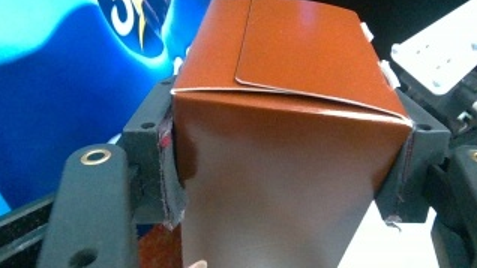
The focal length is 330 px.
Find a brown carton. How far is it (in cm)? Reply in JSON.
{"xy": [291, 122], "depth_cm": 7.3}
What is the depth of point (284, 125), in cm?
7.3
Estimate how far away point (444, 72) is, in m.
0.215
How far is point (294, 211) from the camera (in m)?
0.088
